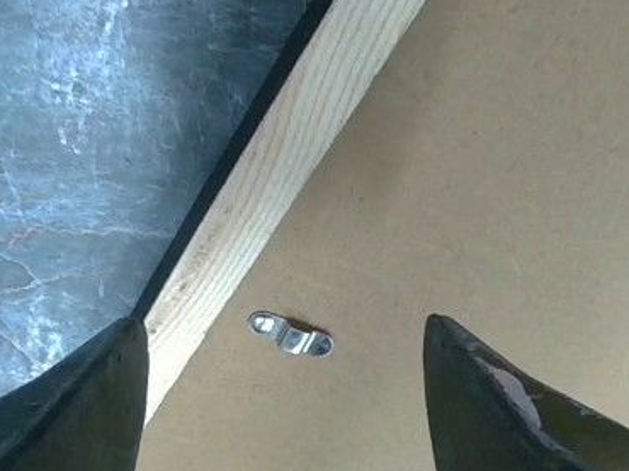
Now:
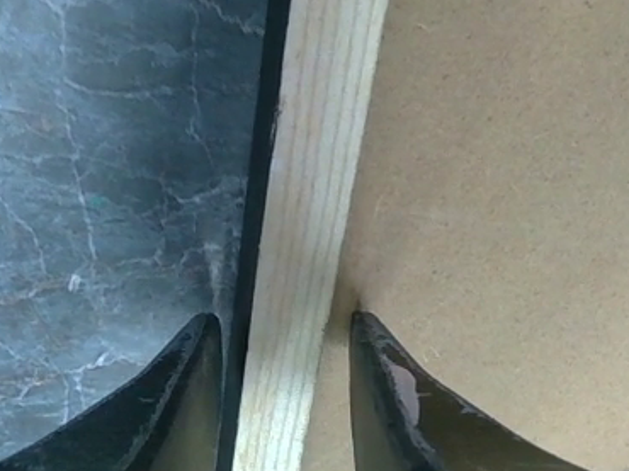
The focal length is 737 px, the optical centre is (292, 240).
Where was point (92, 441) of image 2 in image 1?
on the gripper
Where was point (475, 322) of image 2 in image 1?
out of view
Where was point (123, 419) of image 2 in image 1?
on the gripper
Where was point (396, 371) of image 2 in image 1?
on the gripper
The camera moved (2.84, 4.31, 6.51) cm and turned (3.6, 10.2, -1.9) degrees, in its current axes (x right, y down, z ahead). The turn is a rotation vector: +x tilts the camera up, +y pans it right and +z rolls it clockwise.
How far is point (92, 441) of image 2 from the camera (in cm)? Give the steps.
Match in image 1: it moves with the camera, so can't triangulate
Depth ≈ 8.5 cm
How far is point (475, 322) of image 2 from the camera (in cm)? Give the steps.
Match in image 1: out of view, so can't triangulate
Depth ≈ 16.0 cm
